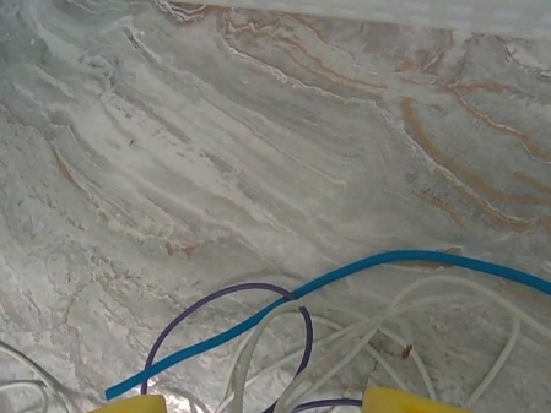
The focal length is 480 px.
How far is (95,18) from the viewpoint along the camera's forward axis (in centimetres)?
19.2

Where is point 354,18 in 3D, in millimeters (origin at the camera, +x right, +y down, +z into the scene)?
(25, -61, 160)

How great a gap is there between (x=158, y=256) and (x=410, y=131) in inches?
3.75

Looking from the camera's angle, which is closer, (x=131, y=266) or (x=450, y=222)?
(x=450, y=222)

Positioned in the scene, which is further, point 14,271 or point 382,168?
point 14,271

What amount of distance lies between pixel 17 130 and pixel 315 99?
0.126 m

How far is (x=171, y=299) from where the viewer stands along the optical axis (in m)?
0.167

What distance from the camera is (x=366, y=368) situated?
0.145m

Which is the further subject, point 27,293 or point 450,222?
point 27,293

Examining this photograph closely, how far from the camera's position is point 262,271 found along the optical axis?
0.521 feet

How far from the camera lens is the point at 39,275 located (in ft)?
0.606

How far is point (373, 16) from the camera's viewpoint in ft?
0.500

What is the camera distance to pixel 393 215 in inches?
5.86

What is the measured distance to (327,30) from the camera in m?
0.163

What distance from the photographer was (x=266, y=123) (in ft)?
0.541

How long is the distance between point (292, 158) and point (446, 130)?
0.048 meters

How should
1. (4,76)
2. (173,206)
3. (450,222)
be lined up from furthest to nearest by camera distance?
(4,76), (173,206), (450,222)

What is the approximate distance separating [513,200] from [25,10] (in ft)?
0.667

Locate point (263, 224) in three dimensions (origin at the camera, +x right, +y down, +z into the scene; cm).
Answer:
(-0.4, 0.6, 16.1)

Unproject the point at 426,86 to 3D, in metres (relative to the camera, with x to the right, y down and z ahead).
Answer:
(0.046, -0.037, 0.151)

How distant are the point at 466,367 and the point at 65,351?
0.141 metres

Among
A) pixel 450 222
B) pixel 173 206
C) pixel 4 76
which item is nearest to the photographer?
pixel 450 222

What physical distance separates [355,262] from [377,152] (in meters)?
0.035
